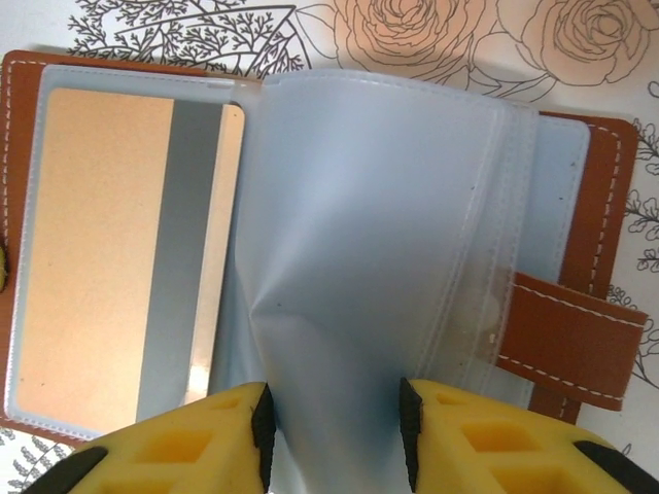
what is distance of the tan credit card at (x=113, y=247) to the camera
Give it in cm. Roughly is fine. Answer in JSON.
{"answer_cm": 10}
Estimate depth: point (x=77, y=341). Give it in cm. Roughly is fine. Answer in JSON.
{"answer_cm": 10}
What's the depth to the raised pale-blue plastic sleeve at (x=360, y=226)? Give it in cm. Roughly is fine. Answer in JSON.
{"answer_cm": 9}
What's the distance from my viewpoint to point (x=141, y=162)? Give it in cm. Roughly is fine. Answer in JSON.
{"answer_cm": 10}
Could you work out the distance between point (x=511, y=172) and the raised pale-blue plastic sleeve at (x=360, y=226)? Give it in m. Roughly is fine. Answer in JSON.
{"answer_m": 0.04}
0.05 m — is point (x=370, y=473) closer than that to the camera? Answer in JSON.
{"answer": false}
